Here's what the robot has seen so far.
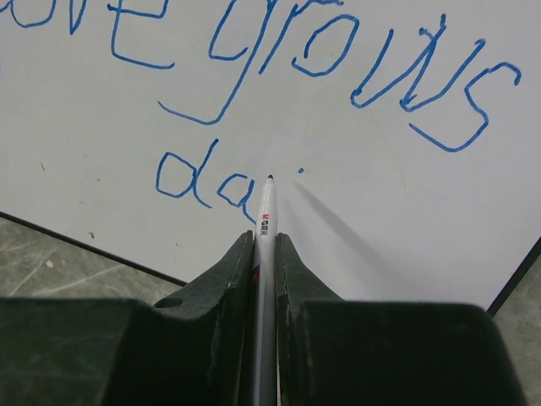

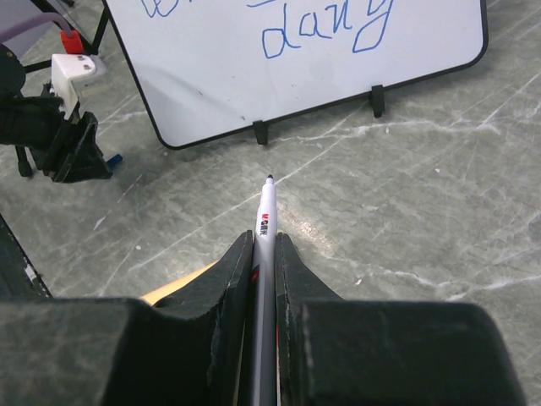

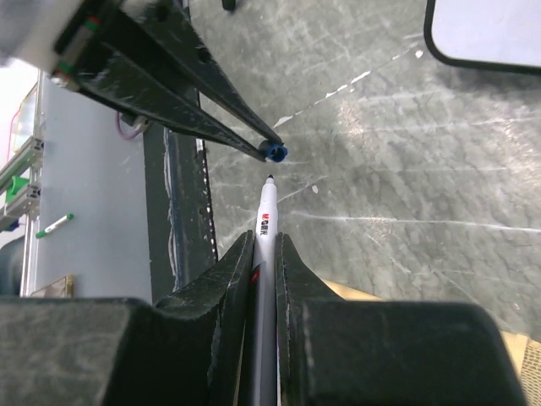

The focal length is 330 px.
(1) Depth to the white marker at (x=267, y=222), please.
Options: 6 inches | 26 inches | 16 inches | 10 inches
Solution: 6 inches
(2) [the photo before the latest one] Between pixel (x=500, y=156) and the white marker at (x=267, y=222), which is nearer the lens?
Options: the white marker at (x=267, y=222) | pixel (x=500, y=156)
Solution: the white marker at (x=267, y=222)
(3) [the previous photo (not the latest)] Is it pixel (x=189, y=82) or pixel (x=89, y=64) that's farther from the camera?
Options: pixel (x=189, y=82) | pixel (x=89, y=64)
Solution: pixel (x=189, y=82)
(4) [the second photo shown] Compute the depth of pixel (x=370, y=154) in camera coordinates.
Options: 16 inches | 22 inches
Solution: 16 inches
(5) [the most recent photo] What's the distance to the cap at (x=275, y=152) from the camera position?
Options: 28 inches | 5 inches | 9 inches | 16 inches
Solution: 9 inches
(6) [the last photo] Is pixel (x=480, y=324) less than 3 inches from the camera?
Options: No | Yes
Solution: Yes
